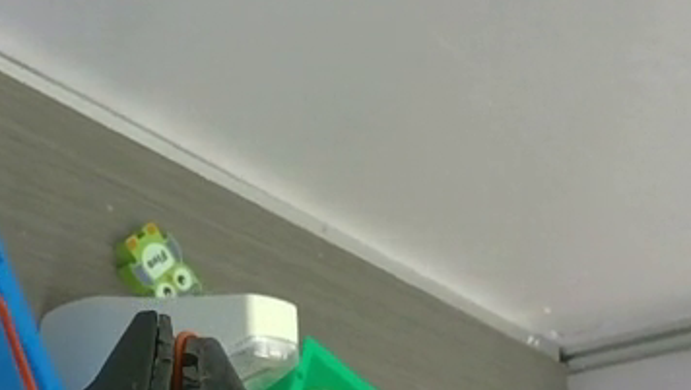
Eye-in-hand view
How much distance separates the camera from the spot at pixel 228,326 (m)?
0.457 m
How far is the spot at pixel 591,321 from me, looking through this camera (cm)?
107.1 cm
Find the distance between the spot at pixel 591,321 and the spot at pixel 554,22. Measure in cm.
53.9 cm
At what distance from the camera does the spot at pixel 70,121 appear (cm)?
65.4 cm
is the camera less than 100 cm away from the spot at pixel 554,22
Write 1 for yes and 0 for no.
1
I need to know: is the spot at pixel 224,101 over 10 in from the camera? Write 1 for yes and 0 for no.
1
